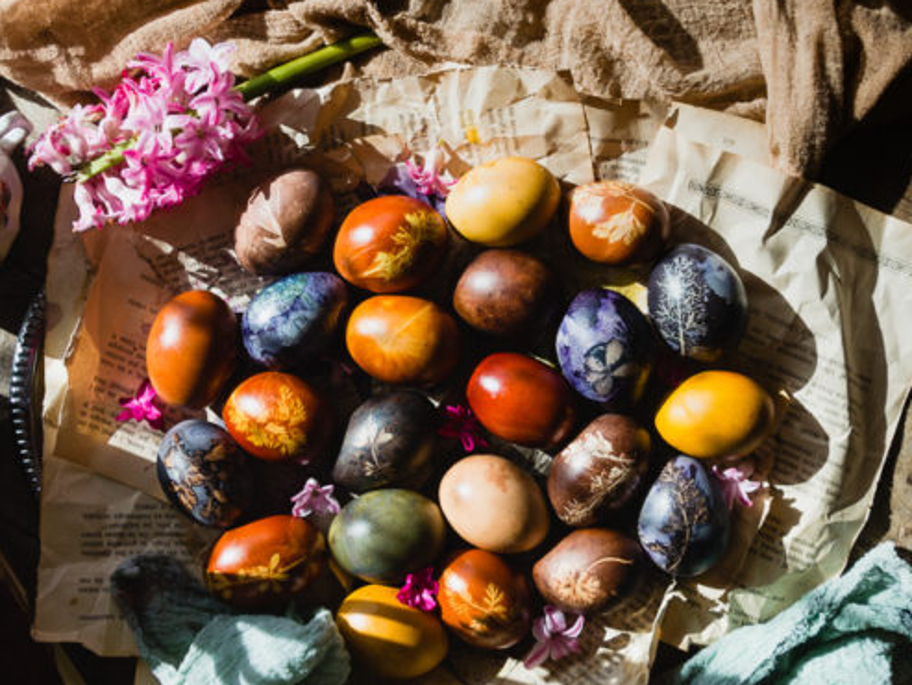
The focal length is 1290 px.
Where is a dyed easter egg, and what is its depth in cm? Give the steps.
Pixel: (385, 535)
Edge pixels: (332, 547), (443, 521)
Apparent span = √((443 - 332)² + (547 - 521)²) = 114 px
Real span ≈ 5.5 cm
Depth = focal length · real span / apparent span = 1290 · 5.5 / 114 = 62.2 cm
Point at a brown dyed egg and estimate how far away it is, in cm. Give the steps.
Pixel: (193, 348)
Edge pixels: (182, 404), (204, 291)
Apparent span = √((204 - 182)² + (404 - 291)²) = 115 px
Real span ≈ 5.8 cm
Depth = focal length · real span / apparent span = 1290 · 5.8 / 115 = 65.1 cm
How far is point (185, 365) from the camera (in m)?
0.64
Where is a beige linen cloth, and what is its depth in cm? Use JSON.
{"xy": [431, 0], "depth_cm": 67.3}
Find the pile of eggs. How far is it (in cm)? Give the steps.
Pixel: (470, 343)
Edge pixels: (165, 434), (755, 384)
Apparent span = √((755 - 165)² + (434 - 384)²) = 592 px
Real span ≈ 29.0 cm
Depth = focal length · real span / apparent span = 1290 · 29.0 / 592 = 63.2 cm
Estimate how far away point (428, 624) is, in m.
0.63
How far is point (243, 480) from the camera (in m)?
0.64
